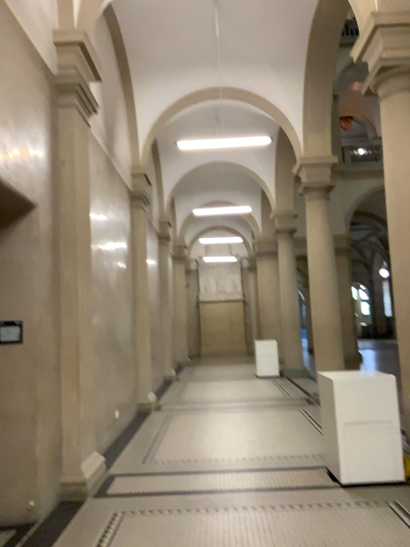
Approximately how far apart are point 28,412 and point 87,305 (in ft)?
4.28

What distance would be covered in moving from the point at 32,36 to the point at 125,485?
4235 millimetres

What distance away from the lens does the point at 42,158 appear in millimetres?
4305

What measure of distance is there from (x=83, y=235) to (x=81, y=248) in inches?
5.7

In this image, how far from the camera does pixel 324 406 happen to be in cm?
451

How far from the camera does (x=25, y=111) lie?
3963mm

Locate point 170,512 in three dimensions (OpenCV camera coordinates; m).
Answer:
(-0.29, 2.00, 3.81)

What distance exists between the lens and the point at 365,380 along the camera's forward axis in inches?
175

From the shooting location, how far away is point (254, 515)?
369cm

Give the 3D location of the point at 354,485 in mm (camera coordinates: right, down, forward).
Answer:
(1369, 1961, 4211)

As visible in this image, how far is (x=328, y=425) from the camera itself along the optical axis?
446 cm

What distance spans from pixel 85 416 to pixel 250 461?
5.83 feet

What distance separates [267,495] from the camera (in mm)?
4051

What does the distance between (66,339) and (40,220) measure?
1207 mm

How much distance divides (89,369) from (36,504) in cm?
137

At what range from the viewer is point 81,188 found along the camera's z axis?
16.2ft

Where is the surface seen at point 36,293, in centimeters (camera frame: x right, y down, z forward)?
(-151, 19, 409)

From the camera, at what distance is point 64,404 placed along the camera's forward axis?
4.47 meters
